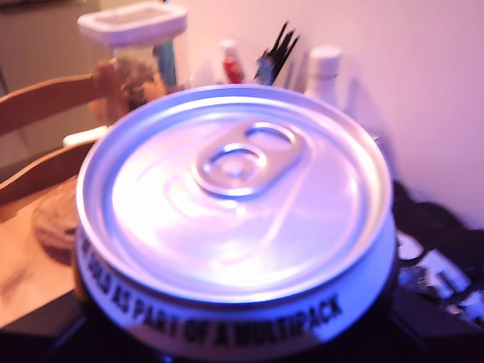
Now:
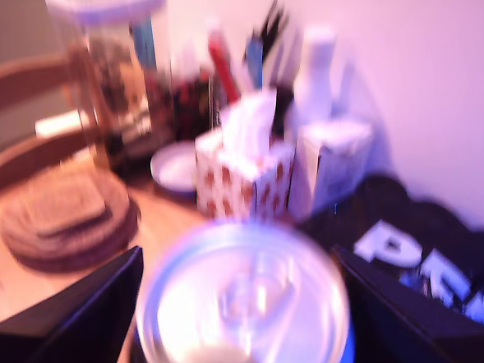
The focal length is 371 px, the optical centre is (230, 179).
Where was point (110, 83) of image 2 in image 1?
[134, 98]
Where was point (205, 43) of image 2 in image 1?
[220, 60]
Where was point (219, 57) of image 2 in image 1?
[232, 70]
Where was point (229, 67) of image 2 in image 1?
[242, 80]
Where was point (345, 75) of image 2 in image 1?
[350, 89]
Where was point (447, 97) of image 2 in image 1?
[444, 106]
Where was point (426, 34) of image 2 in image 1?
[422, 48]
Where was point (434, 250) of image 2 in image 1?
[434, 250]
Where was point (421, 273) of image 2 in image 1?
[418, 268]
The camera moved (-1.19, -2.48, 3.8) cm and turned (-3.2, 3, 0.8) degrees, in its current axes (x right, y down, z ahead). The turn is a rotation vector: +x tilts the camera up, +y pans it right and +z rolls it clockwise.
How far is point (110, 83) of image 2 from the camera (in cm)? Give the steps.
Same point in image 1: (134, 98)
Lens distortion: small
Without the rotation = (134, 98) rotated by (3.2, -3, -0.8) degrees = (110, 76)
Parallax in y = 76 − 83 = -7 px, too small to triangulate
Depth by eye ≈ 59.0 cm
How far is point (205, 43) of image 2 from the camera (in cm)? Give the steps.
Same point in image 1: (220, 60)
Lens distortion: small
Without the rotation = (220, 60) rotated by (3.2, -3, -0.8) degrees = (198, 37)
Parallax in x = 198 − 205 = -7 px, too small to triangulate
Depth by eye ≈ 70.1 cm
